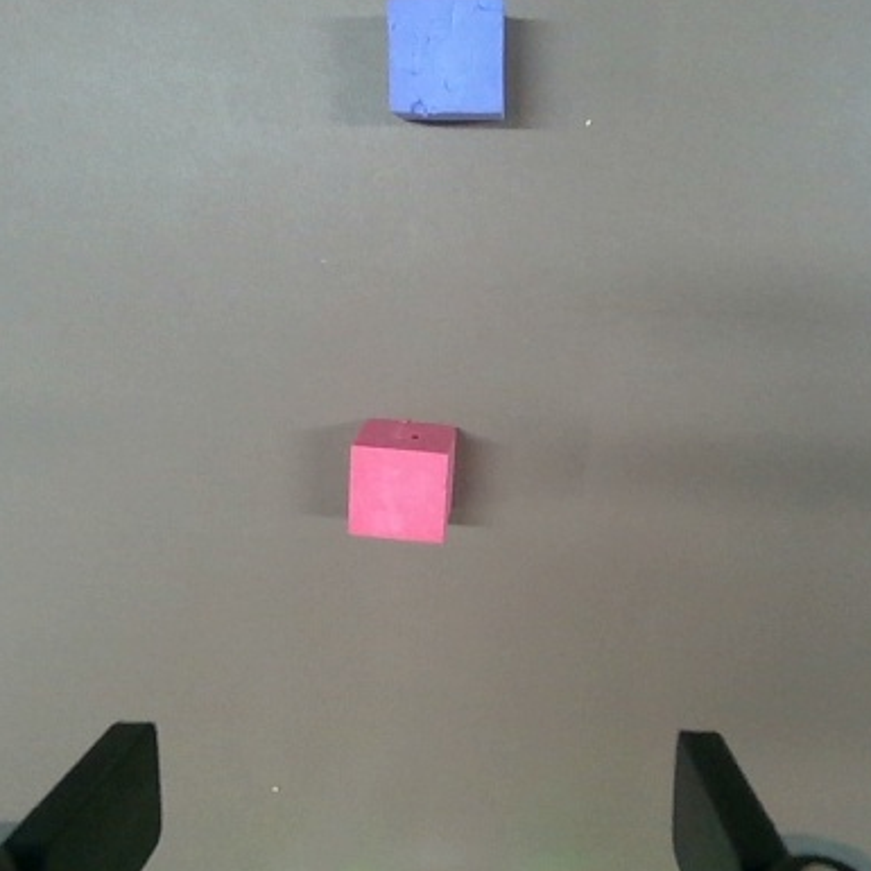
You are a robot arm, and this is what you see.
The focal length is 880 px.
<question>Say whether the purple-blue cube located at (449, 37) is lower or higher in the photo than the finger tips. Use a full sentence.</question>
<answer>The purple-blue cube located at (449, 37) is higher in the photo.</answer>
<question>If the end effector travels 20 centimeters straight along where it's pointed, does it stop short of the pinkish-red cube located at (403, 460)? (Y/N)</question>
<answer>Y.</answer>
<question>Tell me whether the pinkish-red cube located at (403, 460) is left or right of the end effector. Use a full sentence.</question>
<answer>To reach the pinkish-red cube located at (403, 460), the hand has to go left.</answer>
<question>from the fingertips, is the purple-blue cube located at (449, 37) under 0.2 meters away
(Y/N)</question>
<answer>N.</answer>
